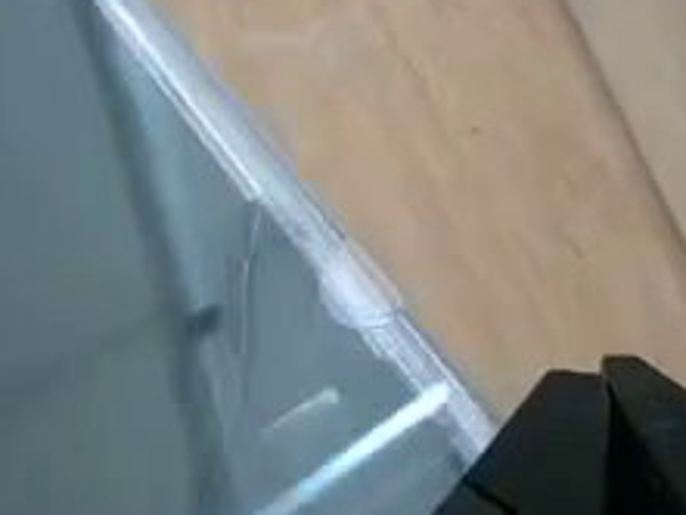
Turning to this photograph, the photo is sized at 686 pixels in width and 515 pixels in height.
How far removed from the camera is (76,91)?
159 millimetres

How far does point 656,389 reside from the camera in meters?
0.09

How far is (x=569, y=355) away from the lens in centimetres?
12.2

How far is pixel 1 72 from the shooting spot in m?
0.16

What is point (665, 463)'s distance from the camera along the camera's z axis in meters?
0.08

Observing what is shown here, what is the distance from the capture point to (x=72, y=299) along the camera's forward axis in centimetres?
14.2

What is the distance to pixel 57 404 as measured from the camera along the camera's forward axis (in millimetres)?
136

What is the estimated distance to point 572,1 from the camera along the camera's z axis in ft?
0.50
